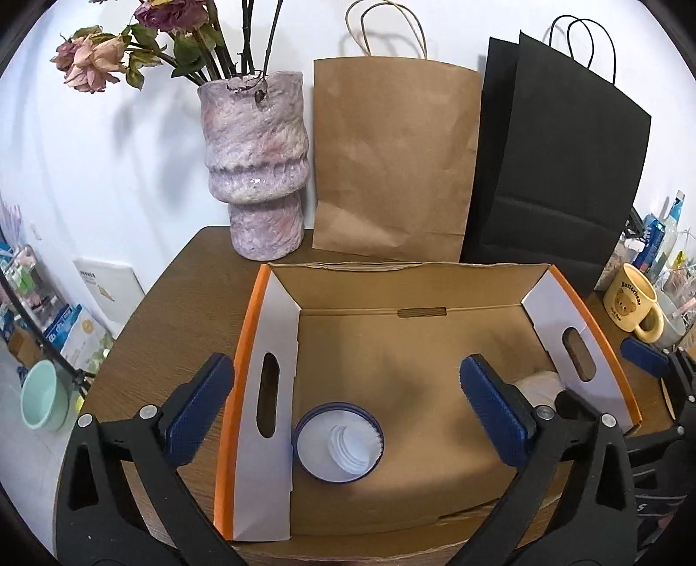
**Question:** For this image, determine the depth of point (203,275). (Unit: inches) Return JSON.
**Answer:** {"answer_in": 12.8}

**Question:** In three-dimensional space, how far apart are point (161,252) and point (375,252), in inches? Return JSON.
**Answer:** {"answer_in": 19.3}

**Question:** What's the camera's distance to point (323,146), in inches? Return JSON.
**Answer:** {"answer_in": 12.0}

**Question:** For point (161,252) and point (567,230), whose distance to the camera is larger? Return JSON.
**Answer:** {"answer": "point (161,252)"}

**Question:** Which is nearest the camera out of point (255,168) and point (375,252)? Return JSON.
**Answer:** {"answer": "point (255,168)"}

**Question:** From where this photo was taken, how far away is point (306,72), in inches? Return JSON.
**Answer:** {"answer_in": 10.7}

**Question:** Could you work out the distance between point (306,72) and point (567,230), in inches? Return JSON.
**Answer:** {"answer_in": 15.5}

